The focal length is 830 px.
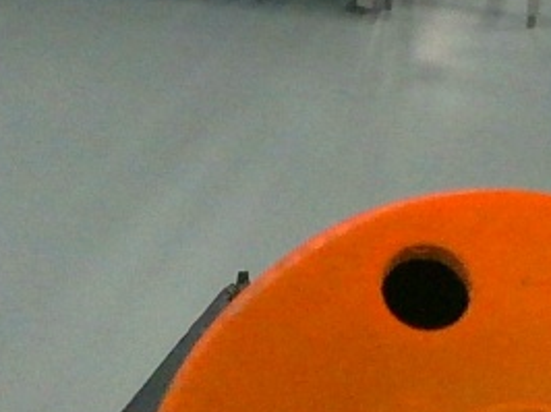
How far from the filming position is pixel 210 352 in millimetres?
81

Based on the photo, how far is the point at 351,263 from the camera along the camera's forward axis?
8.6 centimetres

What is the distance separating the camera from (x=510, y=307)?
82 mm

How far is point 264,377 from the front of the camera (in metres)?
0.080

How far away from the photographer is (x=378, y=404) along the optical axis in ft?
0.257

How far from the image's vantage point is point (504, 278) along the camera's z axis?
0.084 metres
